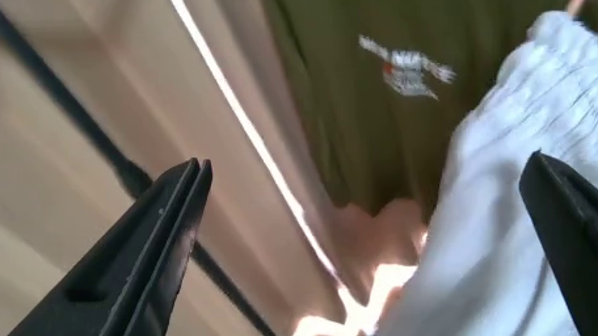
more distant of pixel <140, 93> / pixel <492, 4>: Pixel <140, 93>
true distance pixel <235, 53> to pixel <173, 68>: 3.9 in
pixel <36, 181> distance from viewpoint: 27.2 in
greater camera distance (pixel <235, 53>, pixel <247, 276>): Pixel <247, 276>
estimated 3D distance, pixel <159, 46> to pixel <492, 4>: 17.7 in
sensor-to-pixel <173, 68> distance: 26.2 in
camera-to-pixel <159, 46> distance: 25.2 in
